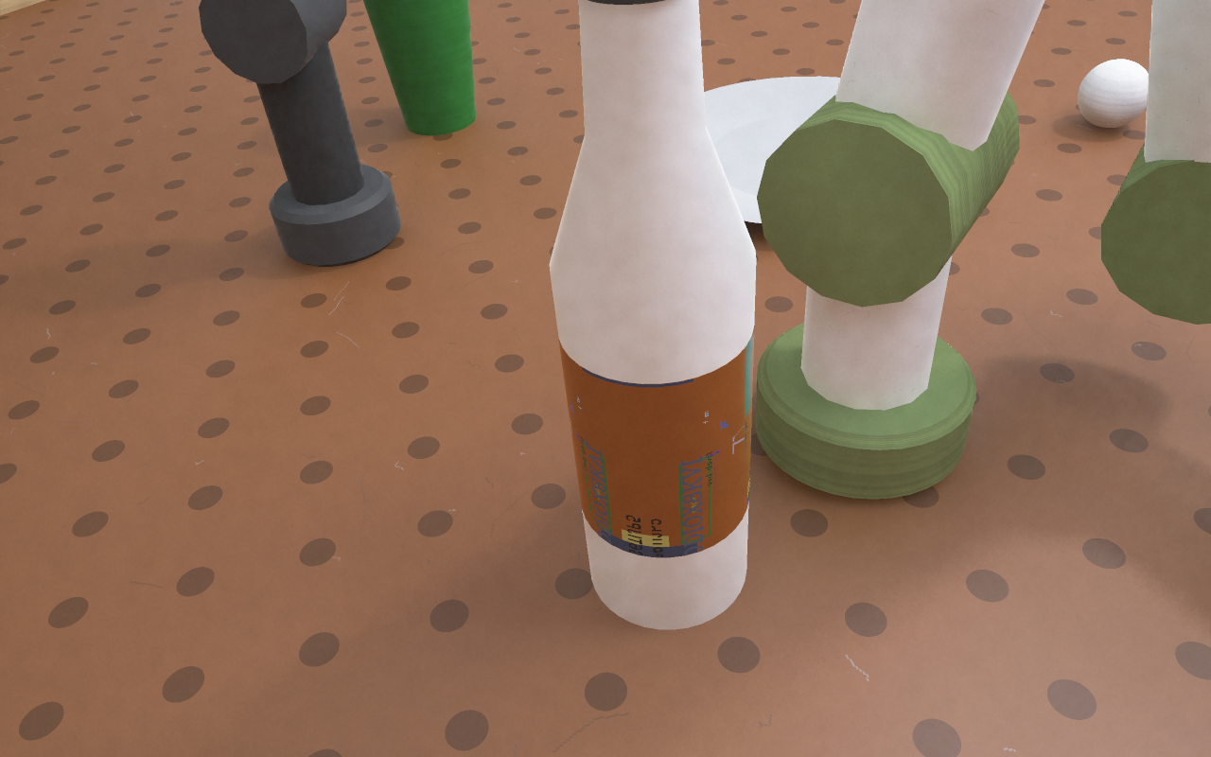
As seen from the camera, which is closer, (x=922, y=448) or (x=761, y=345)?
(x=922, y=448)

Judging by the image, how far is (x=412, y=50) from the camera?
0.64 m

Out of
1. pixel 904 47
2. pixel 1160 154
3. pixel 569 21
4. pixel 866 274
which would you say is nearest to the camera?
pixel 904 47

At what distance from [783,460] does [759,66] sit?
462mm

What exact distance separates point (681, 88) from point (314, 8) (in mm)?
320

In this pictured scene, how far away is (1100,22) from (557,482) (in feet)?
2.15

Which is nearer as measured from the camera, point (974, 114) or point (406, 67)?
point (974, 114)

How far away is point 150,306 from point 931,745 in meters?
0.46

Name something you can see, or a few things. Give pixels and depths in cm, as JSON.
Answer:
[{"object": "ball", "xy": [1114, 93], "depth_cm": 58.0}]

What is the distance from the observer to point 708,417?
270 mm

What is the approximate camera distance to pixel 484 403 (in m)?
0.44

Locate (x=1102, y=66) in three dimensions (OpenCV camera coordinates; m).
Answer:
(0.319, -0.200, 0.589)

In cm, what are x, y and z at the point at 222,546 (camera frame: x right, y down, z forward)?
(-15.8, 6.9, 37.8)

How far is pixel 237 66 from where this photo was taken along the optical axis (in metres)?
0.47

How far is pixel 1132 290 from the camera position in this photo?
0.36 meters

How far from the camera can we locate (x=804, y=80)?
0.67 metres

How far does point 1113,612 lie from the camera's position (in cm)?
32.2

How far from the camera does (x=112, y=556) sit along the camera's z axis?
379 mm
